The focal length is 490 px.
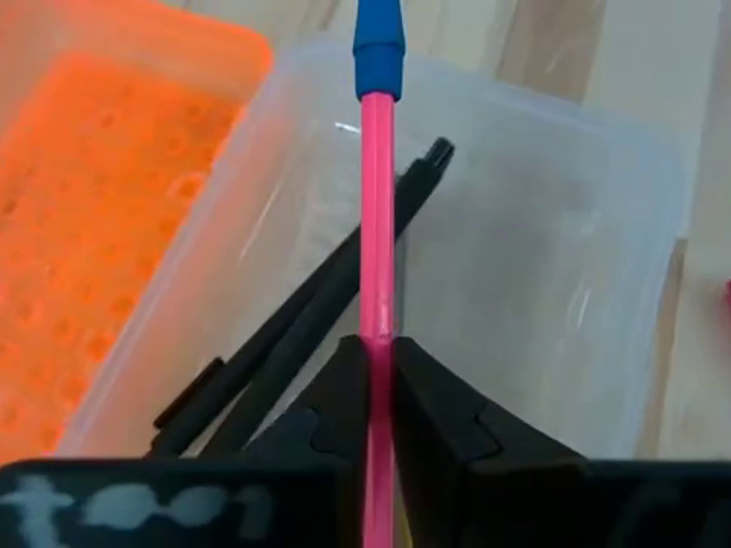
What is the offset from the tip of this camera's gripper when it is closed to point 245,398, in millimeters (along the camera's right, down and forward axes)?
(-41, 18, 40)

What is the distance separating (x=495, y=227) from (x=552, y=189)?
24 millimetres

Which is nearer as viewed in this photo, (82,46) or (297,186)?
(297,186)

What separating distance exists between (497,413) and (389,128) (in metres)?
0.061

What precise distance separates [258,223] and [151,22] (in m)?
0.095

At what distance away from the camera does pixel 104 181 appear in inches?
7.66

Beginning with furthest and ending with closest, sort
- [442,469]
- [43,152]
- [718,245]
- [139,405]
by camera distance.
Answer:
1. [43,152]
2. [718,245]
3. [139,405]
4. [442,469]

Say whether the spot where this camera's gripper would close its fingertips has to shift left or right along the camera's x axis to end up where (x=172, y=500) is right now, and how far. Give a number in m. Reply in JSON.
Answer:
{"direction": "left", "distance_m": 0.018}

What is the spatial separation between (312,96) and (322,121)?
11mm

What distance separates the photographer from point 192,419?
5.77 inches

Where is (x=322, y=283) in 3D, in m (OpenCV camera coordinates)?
(-0.014, 0.003, 0.158)

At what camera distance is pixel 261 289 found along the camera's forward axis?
0.172 m

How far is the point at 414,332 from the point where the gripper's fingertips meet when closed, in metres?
0.059

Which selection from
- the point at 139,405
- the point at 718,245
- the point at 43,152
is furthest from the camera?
the point at 43,152

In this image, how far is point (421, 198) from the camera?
16.5cm

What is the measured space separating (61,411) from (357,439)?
0.146 meters

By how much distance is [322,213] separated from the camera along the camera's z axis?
182 millimetres

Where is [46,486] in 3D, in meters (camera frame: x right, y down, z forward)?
(-0.022, 0.015, 0.033)

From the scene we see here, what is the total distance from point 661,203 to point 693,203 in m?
0.011

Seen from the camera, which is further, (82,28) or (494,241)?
(82,28)

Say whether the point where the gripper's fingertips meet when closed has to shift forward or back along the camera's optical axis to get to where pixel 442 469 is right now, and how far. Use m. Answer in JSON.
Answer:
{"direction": "back", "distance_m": 0.043}

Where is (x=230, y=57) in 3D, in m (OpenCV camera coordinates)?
(-0.053, -0.084, 0.189)

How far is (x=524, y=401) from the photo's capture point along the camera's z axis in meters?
0.157

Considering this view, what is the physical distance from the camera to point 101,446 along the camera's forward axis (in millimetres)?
136

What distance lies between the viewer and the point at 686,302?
0.555ft

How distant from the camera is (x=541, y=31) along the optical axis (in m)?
0.212

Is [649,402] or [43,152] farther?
[43,152]
